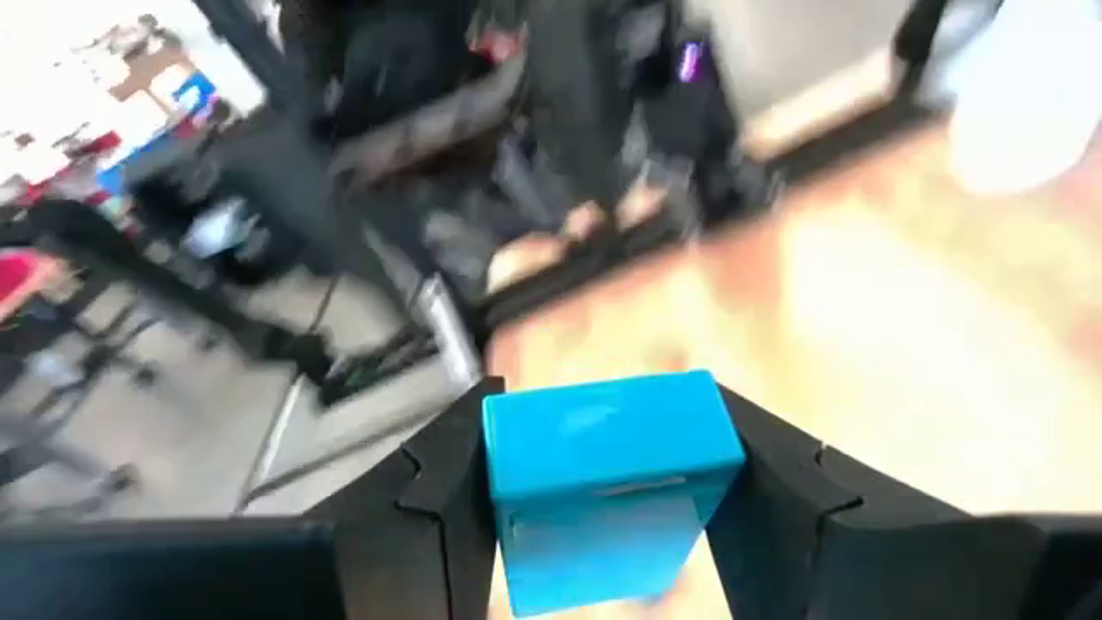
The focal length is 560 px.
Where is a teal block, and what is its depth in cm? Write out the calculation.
Position in the image: (612, 464)
Edges: (494, 508), (738, 472)
Apparent size = √((738 - 494)² + (508 - 472)²) = 247 px
True size ≈ 3.4 cm
Depth = focal length × true size / apparent size = 560 × 3.4 / 247 = 7.7 cm
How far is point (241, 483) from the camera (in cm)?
242.9
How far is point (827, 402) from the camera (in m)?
0.451
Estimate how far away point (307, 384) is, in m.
0.810
